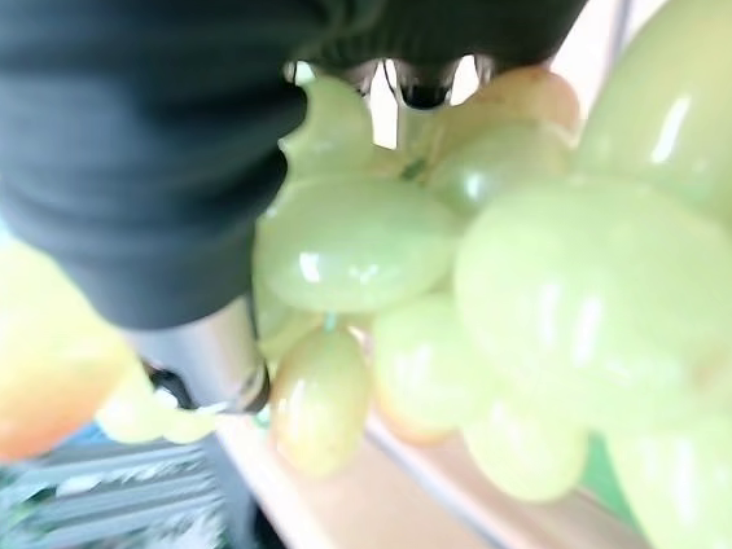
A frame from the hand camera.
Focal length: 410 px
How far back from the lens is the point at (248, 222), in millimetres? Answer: 58 millimetres
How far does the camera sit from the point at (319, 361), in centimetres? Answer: 10 centimetres
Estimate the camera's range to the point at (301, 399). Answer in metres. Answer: 0.10 metres
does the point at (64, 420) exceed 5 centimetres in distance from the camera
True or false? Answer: True
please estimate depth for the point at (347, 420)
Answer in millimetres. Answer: 101 millimetres
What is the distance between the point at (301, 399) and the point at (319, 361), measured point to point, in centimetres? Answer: 1 centimetre
